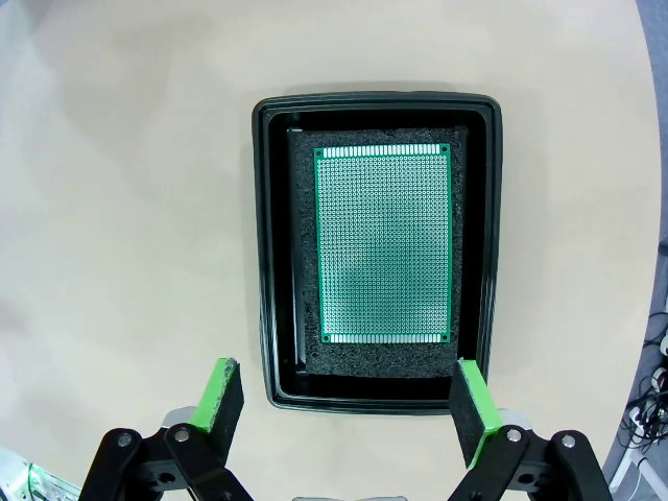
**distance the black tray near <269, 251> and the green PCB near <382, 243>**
Roughly 6.5 cm.

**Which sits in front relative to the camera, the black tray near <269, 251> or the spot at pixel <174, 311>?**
The black tray near <269, 251>.

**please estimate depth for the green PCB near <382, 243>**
Roughly 21.8 cm.

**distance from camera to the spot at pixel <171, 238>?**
Roughly 25.1 cm.

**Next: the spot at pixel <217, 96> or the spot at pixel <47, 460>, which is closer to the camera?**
The spot at pixel <217, 96>.

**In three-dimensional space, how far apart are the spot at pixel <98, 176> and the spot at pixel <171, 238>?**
Roughly 8.7 cm.

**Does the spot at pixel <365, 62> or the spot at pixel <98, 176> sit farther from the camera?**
The spot at pixel <98, 176>.

